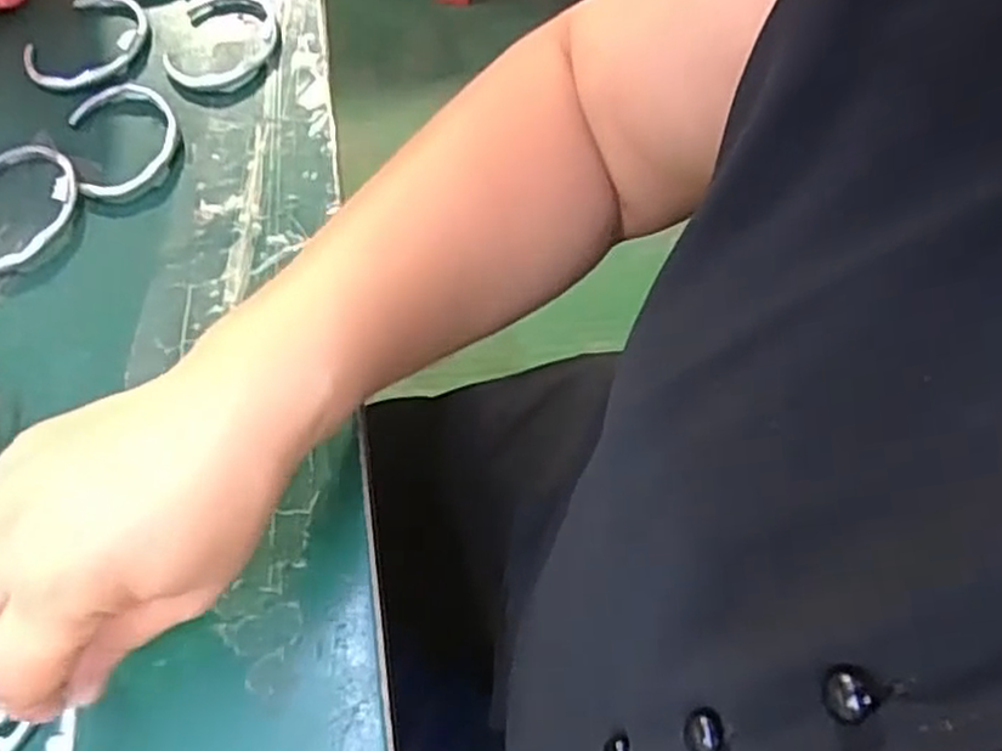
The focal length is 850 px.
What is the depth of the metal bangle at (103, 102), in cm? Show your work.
Opposite edges: (123, 82), (123, 203)
Real span ≈ 5.9 cm
Span in pixels = 203 − 82 = 121 px
Depth = focal length × real span / span in pixels = 850 × 5.9 / 121 = 41.4 cm
